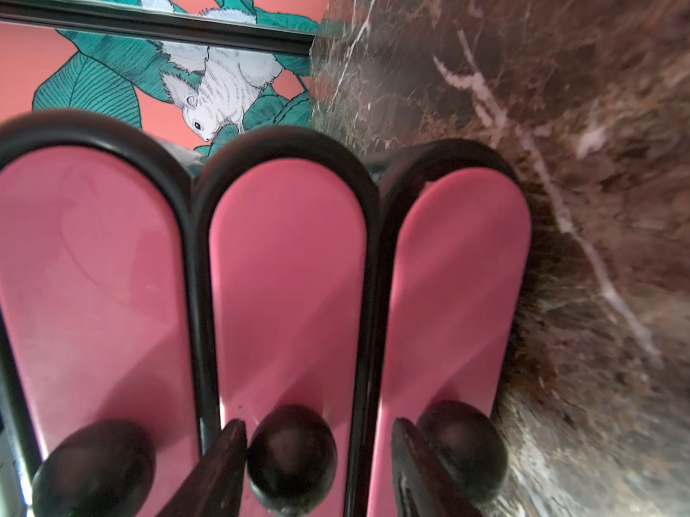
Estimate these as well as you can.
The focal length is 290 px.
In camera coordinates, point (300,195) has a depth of 84 mm.
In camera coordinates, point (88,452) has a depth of 75 mm.
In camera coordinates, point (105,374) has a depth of 82 mm.
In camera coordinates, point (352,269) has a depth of 93 mm.
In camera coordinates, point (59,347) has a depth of 77 mm.
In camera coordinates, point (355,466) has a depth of 113 mm.
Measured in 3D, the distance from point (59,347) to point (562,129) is 175 mm.
